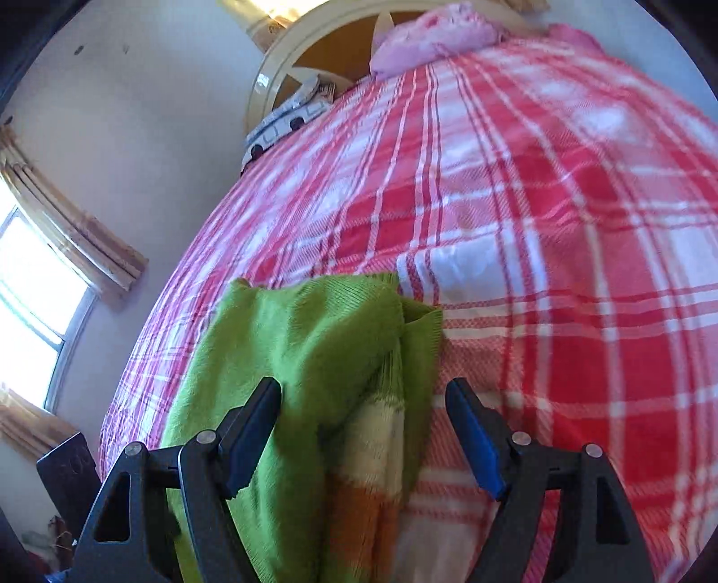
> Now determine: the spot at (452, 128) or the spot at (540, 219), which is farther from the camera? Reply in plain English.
For the spot at (452, 128) versus the spot at (540, 219), the deeper object is the spot at (452, 128).
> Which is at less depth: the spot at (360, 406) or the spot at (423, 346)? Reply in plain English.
Out of the spot at (360, 406) and the spot at (423, 346), closest to the camera is the spot at (360, 406).
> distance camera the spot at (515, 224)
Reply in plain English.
The camera is separated from the spot at (515, 224) by 141 mm.
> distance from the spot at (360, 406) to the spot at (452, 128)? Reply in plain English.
The Euclidean distance from the spot at (360, 406) to the spot at (452, 128) measures 318 mm.
